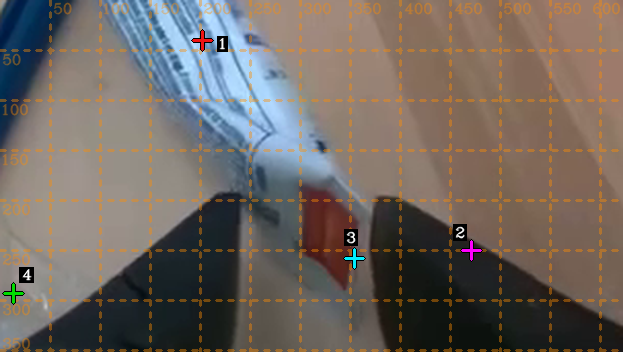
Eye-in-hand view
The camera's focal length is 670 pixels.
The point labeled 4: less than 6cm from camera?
Nope.
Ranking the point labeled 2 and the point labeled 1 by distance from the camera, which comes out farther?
point labeled 1
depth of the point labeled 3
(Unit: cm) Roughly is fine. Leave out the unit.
10
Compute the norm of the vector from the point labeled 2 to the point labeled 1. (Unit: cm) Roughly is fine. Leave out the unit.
6
